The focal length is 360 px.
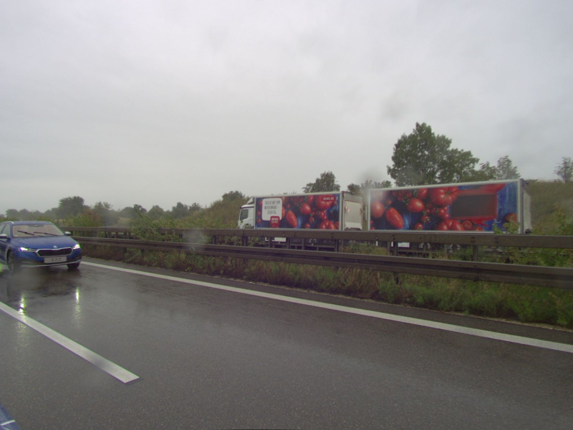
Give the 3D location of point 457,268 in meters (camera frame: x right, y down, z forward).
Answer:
(2.84, 0.88, 6.19)

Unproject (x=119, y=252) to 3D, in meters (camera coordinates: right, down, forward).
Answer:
(-6.66, 1.44, 13.81)

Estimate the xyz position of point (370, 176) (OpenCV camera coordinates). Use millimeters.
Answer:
(4688, -2068, 20387)

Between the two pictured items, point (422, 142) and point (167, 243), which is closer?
point (167, 243)

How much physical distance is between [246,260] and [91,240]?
8.80 m

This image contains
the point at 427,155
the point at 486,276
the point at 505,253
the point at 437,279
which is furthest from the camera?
the point at 427,155

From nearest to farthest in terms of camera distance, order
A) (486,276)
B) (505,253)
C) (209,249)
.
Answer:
(486,276), (505,253), (209,249)

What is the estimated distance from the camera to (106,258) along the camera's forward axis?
13.2m

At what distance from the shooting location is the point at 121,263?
40.4 feet

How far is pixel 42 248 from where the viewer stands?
32.1ft

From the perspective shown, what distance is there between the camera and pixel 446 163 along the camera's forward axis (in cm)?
4976

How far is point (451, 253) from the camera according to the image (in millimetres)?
8388

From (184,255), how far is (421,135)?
48969 millimetres

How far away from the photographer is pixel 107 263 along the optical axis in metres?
12.2

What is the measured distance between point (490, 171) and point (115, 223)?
2333 inches

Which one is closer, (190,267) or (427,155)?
(190,267)

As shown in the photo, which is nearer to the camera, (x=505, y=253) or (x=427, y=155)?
(x=505, y=253)

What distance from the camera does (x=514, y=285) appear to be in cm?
577

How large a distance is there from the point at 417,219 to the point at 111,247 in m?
15.0

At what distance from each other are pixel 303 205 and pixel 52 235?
16108 mm

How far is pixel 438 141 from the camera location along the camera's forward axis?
165ft

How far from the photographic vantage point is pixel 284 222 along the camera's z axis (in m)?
24.8

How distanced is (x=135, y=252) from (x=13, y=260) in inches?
173
